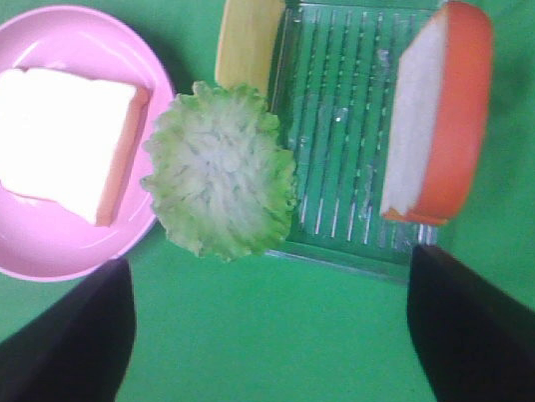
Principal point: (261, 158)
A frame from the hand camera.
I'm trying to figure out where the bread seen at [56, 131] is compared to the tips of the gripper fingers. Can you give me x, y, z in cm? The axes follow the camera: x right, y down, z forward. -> [-15.7, -5.1, 26.2]
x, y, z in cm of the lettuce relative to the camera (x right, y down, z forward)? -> [-2.6, 1.6, 30.9]
